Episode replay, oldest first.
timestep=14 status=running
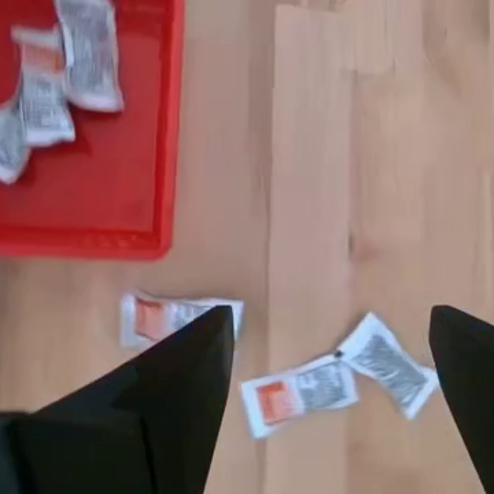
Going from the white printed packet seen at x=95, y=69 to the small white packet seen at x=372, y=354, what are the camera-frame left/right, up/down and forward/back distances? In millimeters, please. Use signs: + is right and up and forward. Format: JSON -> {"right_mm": 146, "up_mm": -152, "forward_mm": 38}
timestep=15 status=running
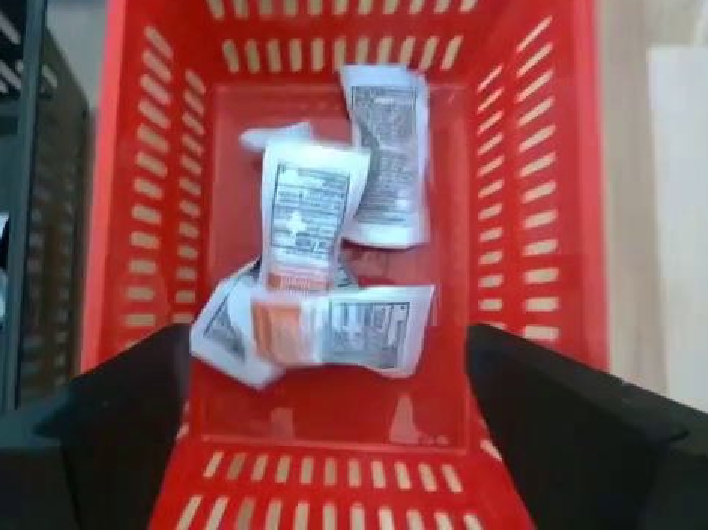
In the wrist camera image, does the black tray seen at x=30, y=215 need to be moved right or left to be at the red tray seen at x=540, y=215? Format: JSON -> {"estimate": "right"}
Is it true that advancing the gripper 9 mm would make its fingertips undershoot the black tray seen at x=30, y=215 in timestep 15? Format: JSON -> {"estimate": true}
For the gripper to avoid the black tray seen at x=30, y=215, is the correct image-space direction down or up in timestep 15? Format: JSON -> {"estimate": "down"}
